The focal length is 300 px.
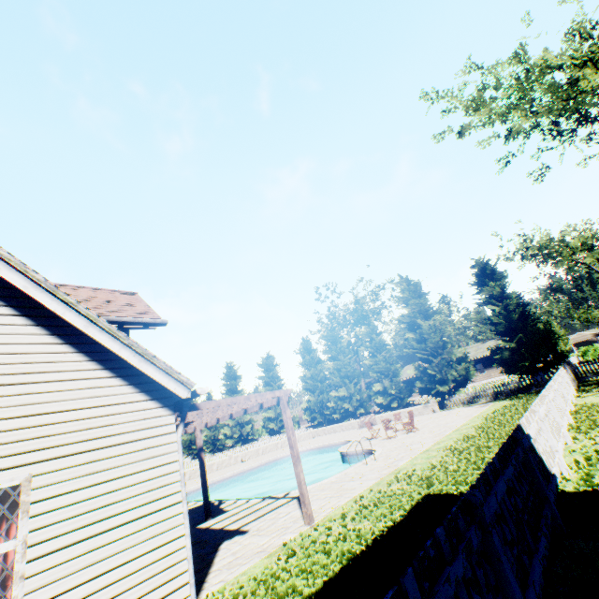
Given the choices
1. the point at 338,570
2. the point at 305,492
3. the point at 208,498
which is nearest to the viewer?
the point at 338,570

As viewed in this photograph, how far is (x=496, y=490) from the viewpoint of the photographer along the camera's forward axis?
11.0ft

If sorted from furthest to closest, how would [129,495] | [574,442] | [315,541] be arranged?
[574,442] → [315,541] → [129,495]

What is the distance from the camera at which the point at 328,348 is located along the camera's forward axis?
36.9 metres

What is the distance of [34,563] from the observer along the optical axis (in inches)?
154

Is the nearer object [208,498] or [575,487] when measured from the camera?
[575,487]

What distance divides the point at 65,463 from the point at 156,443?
133 centimetres

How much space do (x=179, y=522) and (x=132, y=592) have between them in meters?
0.98

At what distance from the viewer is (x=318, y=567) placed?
16.2 ft

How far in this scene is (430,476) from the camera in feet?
27.7

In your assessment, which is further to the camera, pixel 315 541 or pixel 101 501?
pixel 315 541

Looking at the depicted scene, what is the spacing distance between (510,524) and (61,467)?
601 centimetres

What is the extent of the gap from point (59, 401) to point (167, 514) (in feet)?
8.55

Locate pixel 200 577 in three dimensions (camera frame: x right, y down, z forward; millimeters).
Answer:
(-1943, 5462, 5895)

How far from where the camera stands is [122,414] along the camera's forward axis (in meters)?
5.29

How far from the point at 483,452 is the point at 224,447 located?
48591 mm

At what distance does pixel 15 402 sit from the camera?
4414mm

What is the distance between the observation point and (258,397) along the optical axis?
7.68m

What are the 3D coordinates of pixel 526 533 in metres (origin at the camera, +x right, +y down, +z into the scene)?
(2.69, 2.77, 3.55)

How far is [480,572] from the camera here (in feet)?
8.25

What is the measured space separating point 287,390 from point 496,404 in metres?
19.1

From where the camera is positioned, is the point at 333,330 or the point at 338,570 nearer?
the point at 338,570

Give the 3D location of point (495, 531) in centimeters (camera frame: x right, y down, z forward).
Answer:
(185, 218, 282)
